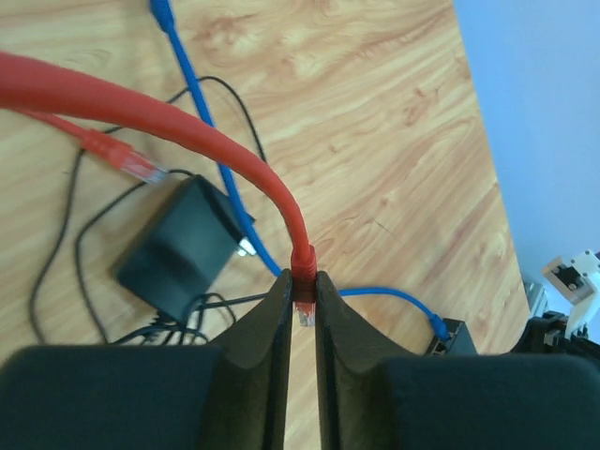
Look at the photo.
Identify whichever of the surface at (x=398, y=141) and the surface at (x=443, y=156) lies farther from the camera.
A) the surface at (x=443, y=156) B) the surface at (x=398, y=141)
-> A)
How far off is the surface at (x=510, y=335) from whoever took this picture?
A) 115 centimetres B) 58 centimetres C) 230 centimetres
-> B)
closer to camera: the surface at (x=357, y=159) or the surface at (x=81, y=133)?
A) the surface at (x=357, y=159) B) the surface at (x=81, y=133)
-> B)
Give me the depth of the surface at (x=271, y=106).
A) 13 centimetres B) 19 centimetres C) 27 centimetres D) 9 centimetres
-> C)
